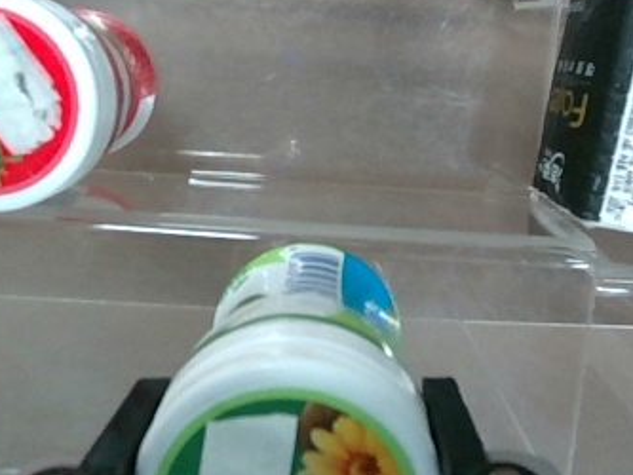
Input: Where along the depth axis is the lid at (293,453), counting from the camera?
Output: Estimated at 12.8 cm.
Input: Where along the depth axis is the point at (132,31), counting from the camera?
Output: Estimated at 24.2 cm.
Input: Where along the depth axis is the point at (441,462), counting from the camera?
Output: Estimated at 12.3 cm.
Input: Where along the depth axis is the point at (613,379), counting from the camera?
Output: Estimated at 22.9 cm.
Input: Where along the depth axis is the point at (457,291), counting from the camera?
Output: Estimated at 21.8 cm.
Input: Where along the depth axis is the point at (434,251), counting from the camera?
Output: Estimated at 21.5 cm.
